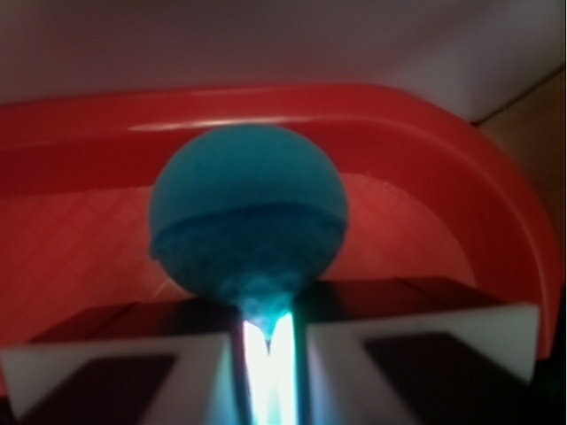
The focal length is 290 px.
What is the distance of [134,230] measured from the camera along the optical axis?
0.074m

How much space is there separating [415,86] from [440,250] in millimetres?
46

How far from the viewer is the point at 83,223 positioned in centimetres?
7.3

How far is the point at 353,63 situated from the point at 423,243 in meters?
0.052

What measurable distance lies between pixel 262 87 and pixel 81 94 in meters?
0.042

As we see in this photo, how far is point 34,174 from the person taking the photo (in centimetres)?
6.8

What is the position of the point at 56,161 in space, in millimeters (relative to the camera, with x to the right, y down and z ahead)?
(-50, -13, 66)

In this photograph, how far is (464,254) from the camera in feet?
0.272

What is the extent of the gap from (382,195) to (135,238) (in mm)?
68

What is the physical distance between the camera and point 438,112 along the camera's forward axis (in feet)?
0.234

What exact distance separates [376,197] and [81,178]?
79 millimetres

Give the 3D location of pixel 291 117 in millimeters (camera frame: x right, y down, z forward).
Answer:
(5, -23, 67)

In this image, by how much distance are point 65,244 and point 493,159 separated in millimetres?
110

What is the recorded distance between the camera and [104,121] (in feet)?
0.207

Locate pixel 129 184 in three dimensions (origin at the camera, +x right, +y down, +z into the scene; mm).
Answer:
(-36, -8, 75)

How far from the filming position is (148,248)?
0.243 ft

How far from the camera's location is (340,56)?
0.061 metres

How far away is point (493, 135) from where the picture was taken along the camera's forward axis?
0.087m
